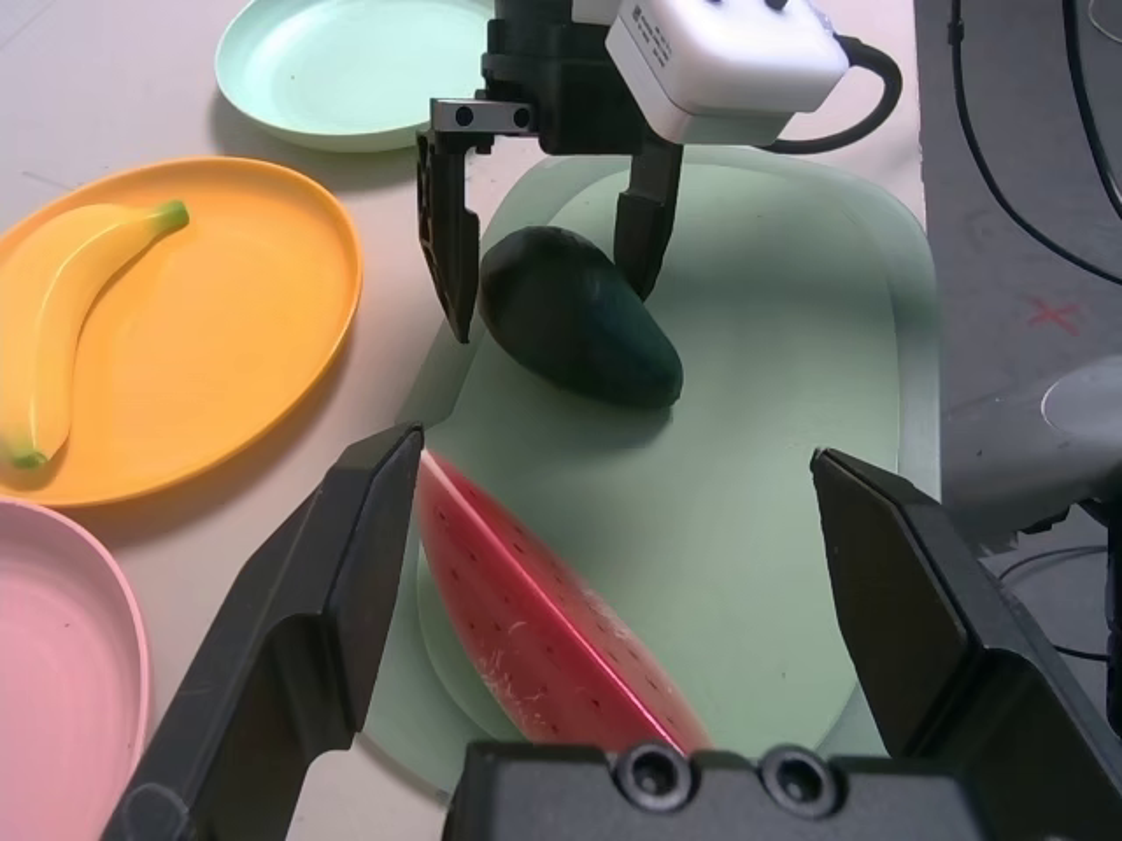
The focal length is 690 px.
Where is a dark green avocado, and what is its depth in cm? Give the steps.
Position in the image: (558, 307)
Edge pixels: (496, 244), (658, 407)
Size in the image = sqrt((658 - 496)^2 + (407 - 244)^2) = 230 px
True size: about 9.4 cm
Distance from the camera = focal length * true size / size in the image = 690 * 9.4 / 230 = 28.2 cm
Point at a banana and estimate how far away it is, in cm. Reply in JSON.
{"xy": [56, 272], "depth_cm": 33.2}
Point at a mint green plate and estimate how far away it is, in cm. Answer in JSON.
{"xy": [333, 74], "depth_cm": 43.7}
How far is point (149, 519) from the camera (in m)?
0.290
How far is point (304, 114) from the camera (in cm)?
41.7
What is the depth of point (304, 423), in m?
0.309
